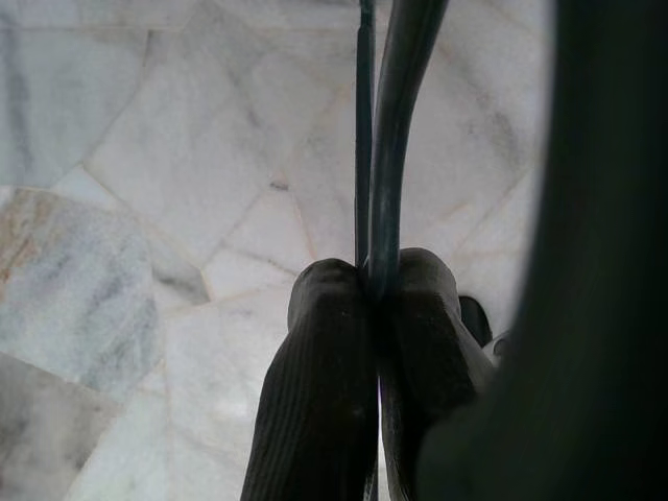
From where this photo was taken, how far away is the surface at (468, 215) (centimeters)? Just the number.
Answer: 64.9
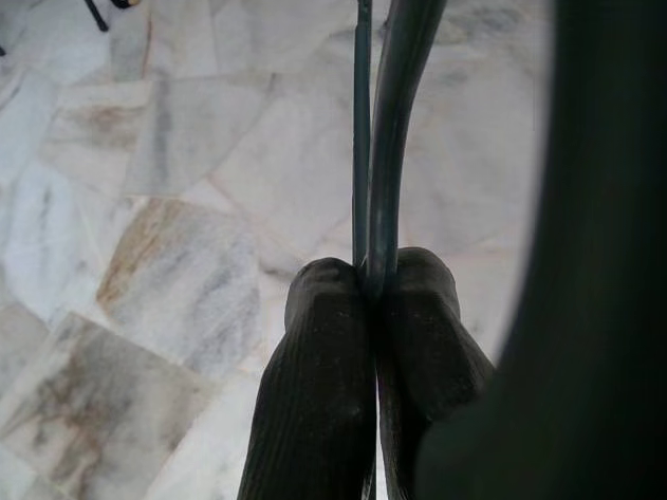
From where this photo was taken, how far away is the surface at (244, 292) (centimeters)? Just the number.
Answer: 85.3
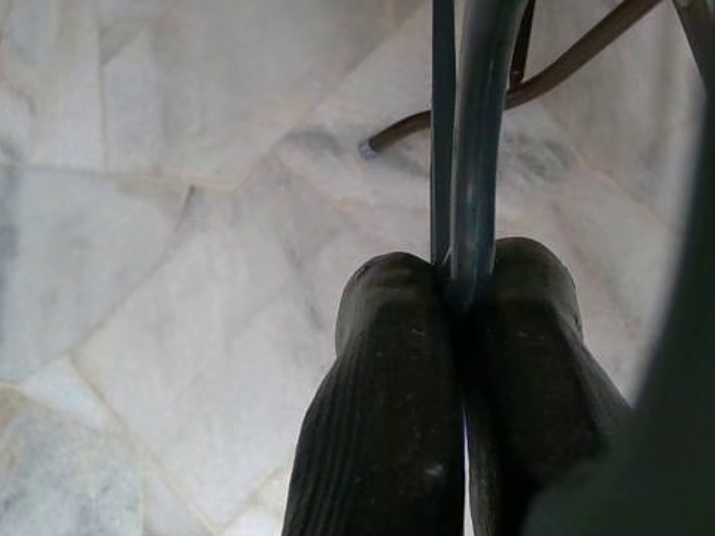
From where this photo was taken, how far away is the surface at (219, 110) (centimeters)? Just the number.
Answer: 89.0
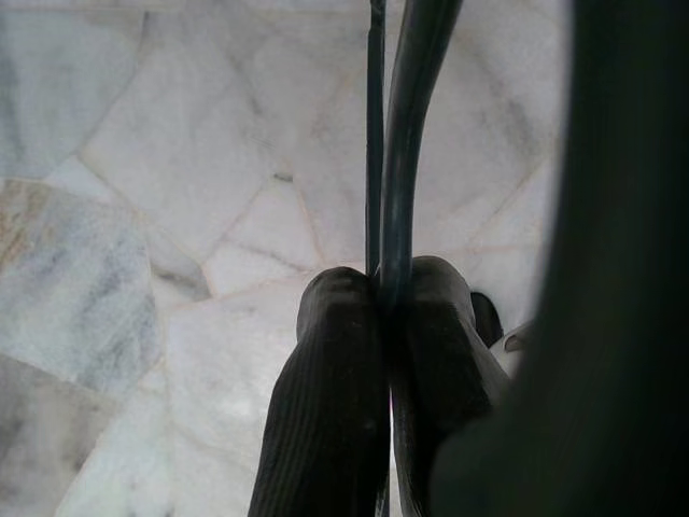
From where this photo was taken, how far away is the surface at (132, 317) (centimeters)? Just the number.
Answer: 75.1
